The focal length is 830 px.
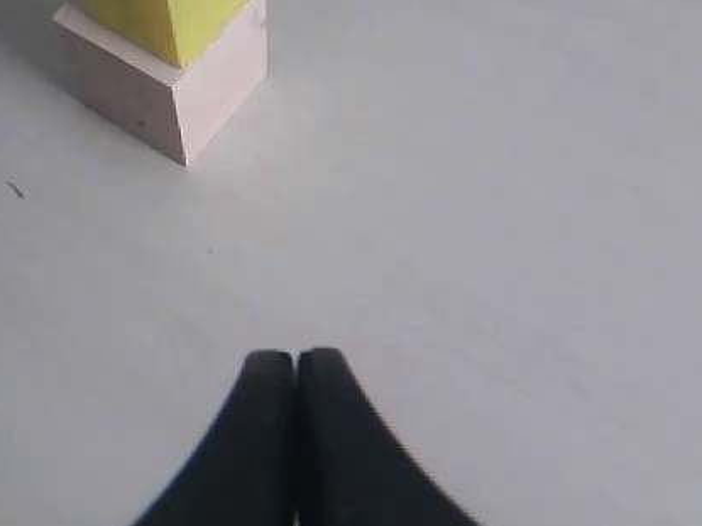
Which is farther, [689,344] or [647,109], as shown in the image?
[647,109]

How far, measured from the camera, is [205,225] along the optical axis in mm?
463

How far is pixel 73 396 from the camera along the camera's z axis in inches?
16.53

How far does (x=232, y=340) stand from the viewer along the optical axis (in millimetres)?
437

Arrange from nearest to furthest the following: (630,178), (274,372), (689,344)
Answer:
(274,372) → (689,344) → (630,178)

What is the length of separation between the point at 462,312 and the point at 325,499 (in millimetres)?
373

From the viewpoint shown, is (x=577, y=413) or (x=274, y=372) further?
(x=577, y=413)

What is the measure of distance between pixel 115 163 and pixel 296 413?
40.5 cm

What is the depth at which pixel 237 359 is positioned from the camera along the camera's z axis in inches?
17.07

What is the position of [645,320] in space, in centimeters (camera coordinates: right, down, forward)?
(15.3, 2.9, 45.8)

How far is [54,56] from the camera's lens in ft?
1.653

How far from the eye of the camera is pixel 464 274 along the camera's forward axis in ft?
1.513

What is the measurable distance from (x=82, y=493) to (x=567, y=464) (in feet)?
0.762

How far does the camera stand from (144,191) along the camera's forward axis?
18.46 inches

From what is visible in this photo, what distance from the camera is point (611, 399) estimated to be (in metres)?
0.439

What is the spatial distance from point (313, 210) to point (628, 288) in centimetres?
17.4

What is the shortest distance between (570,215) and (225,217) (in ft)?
0.636

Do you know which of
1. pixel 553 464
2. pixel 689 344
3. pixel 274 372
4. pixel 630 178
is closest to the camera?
pixel 274 372

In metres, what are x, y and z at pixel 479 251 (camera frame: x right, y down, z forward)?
(0.070, -0.007, 0.467)

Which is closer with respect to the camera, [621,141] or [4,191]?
[4,191]

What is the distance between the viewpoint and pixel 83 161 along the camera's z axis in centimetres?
47.5

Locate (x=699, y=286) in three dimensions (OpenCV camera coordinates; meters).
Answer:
(0.185, 0.011, 0.468)

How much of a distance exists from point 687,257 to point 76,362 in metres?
0.331
